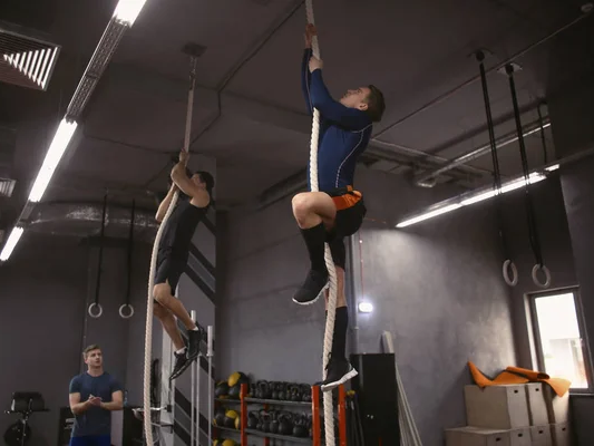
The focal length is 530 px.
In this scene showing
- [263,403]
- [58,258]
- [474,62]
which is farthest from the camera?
[58,258]

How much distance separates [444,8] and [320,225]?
9.20 ft

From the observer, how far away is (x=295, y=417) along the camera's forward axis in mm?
6617

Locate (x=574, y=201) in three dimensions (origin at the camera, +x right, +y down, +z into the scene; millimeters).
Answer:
(2540, -199, 4864)

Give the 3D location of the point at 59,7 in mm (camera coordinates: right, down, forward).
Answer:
(-1858, -1687, 4119)

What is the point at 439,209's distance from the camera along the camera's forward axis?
20.4ft

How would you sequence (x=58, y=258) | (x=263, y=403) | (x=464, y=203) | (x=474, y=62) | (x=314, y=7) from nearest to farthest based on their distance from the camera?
(x=314, y=7)
(x=474, y=62)
(x=464, y=203)
(x=263, y=403)
(x=58, y=258)

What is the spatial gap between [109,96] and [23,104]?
1.22 metres

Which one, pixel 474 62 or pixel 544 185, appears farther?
pixel 544 185

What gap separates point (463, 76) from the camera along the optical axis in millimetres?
5215

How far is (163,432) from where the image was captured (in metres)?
5.73

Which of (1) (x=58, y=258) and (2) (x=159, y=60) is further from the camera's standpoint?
(1) (x=58, y=258)

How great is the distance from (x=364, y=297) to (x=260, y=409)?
7.34ft

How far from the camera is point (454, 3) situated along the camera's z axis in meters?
4.16

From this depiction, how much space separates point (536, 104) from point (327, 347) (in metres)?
4.78

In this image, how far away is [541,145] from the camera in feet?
22.7

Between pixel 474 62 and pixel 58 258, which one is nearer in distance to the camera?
pixel 474 62

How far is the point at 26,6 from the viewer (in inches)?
162

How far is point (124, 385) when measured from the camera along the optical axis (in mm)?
10063

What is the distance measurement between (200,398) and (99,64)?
141 inches

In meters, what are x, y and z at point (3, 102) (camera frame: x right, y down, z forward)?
(-3.00, -1.24, 5.38)

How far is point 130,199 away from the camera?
8226 mm

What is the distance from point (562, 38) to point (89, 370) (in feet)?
17.3
